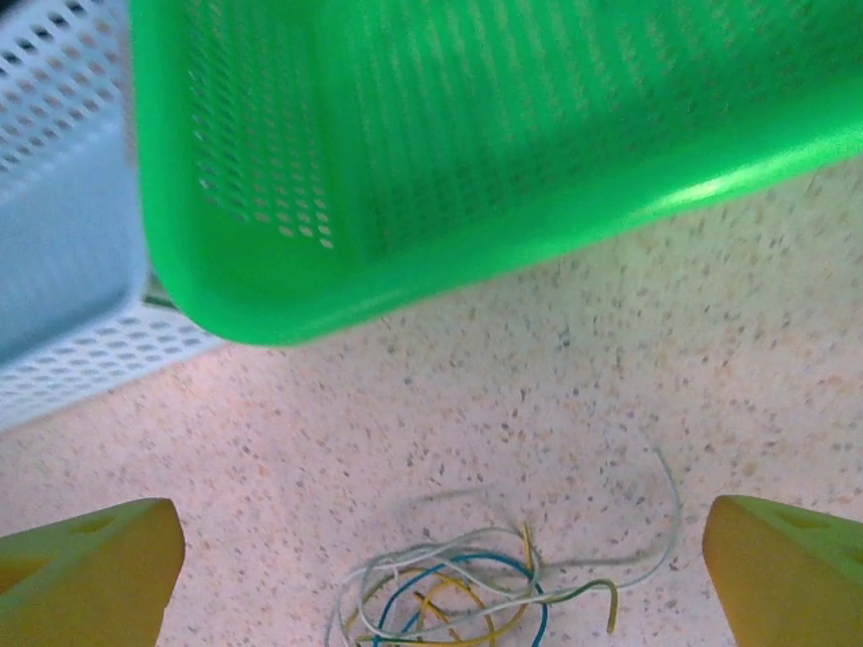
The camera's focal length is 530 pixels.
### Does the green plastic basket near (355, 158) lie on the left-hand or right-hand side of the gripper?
left

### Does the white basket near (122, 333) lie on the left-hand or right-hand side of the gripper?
left

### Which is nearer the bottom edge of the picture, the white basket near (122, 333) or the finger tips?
the finger tips

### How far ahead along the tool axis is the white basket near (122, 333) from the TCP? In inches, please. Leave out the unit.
6

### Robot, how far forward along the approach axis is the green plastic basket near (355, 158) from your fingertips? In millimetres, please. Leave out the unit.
216

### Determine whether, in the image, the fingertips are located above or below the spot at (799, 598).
above

